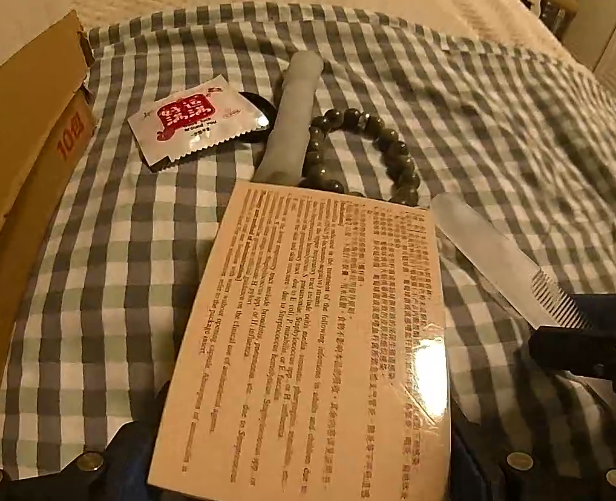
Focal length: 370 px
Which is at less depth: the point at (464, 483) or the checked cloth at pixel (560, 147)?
The point at (464, 483)
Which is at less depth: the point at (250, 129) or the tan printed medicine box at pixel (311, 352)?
The tan printed medicine box at pixel (311, 352)
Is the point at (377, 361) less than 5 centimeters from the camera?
No
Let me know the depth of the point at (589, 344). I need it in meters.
Approx. 0.099 meters
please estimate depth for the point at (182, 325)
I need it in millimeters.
Approx. 121 millimeters
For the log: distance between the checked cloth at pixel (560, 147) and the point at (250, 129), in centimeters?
Approx. 24.2 centimeters
